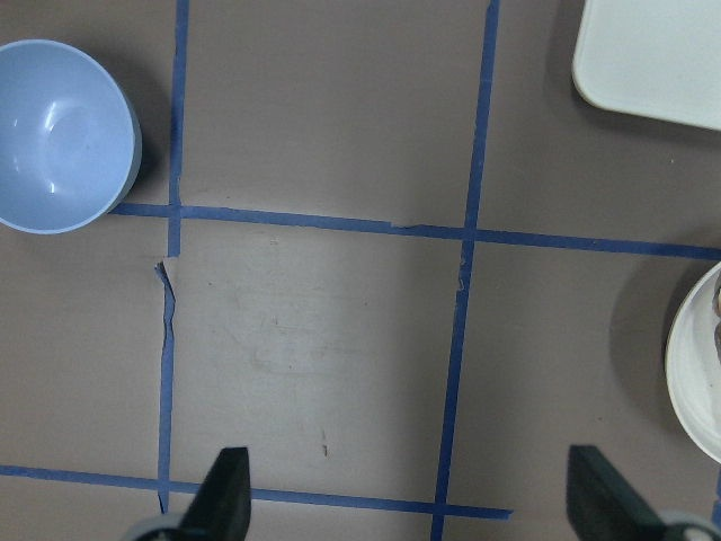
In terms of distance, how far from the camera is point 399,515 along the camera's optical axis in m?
0.45

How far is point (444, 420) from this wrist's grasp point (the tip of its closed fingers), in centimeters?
29.6

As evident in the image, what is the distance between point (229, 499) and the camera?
125mm

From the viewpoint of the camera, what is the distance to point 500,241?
0.42 meters

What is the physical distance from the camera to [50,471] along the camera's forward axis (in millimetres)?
453

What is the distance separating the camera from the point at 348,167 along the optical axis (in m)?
0.42

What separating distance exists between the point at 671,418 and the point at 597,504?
1.245ft

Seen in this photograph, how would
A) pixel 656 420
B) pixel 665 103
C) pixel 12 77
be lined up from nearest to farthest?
pixel 12 77 < pixel 665 103 < pixel 656 420

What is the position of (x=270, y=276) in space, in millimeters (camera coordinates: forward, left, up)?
(430, 76, -3)

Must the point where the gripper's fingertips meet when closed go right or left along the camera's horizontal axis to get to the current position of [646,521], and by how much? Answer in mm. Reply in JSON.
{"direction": "right", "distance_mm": 47}

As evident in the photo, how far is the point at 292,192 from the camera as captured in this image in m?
0.42

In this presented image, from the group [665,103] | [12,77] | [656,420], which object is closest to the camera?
[12,77]

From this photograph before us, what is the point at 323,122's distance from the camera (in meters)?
0.41

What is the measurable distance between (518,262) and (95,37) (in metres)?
0.38

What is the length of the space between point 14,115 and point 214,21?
6.64 inches

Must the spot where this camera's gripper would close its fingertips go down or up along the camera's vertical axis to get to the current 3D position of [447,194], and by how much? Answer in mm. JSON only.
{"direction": "up", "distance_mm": 120}

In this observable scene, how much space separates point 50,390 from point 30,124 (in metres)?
0.22

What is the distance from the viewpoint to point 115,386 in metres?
0.44

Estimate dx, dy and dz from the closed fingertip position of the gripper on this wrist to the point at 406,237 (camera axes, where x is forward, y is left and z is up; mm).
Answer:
(264, -22, 86)

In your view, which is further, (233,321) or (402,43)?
(233,321)

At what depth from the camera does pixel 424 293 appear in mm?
430

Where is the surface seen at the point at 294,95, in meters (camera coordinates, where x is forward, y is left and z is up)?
(0.412, 0.054, 0.140)

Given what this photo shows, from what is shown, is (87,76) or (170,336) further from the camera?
(170,336)

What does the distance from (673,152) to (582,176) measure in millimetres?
73

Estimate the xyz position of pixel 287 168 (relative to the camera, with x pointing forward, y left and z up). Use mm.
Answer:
(419, 61, 84)

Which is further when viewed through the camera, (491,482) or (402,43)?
(491,482)

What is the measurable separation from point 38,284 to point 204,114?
19.8 centimetres
